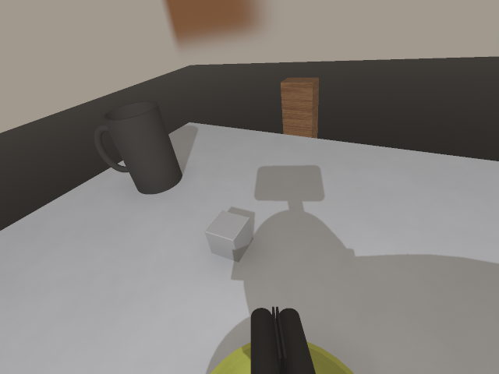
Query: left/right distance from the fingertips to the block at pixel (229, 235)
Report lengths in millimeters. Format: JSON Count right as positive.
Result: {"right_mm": -29}
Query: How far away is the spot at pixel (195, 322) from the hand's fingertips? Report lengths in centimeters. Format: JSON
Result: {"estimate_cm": 13.5}
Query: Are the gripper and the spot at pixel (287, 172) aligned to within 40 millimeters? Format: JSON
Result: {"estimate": false}
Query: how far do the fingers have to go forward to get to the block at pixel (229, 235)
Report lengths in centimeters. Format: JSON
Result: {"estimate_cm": 13.7}
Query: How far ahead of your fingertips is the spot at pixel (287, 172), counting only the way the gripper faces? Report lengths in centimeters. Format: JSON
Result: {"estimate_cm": 28.0}
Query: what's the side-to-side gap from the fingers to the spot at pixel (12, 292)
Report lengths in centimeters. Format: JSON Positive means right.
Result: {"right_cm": -25.4}
